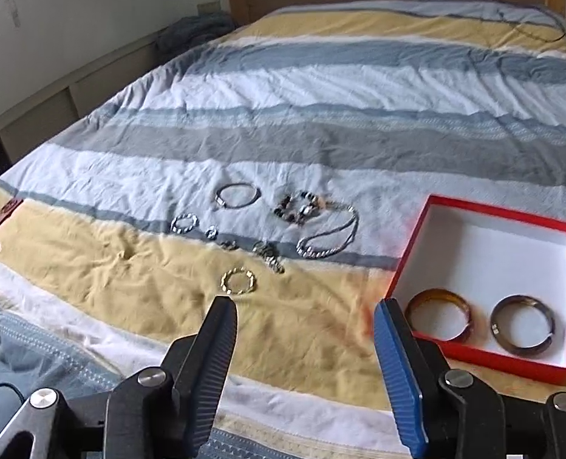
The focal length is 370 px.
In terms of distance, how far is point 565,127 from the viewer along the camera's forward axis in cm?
59.8

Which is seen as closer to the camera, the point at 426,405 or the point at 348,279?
the point at 426,405

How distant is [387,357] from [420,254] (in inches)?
13.92

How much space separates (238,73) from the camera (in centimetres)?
117.3

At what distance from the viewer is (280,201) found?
55.7cm

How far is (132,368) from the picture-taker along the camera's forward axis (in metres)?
0.356

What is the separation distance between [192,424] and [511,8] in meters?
1.819

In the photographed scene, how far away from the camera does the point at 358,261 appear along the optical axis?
17.41 inches

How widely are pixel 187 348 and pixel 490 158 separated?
0.599m

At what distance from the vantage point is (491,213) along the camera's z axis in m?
0.418

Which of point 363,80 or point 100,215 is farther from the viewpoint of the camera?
point 363,80

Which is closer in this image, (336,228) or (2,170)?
(336,228)

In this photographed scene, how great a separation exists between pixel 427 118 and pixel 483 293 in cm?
45.1

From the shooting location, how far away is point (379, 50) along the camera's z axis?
1.134 meters

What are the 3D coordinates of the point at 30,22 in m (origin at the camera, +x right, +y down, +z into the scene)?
(-1.156, -0.901, 1.204)

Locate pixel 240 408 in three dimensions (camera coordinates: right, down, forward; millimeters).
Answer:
(-41, 167, 319)

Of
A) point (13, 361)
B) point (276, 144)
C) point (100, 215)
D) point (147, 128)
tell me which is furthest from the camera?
point (147, 128)

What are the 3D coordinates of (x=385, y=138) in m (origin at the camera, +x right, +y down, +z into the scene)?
(0.187, -0.166, 0.654)

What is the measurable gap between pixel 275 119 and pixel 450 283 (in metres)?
0.546

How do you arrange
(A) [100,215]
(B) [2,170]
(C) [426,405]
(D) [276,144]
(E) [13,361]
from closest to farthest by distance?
(C) [426,405], (E) [13,361], (A) [100,215], (D) [276,144], (B) [2,170]

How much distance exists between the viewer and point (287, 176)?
60.6cm

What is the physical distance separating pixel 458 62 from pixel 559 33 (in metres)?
0.655

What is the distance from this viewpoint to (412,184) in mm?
533
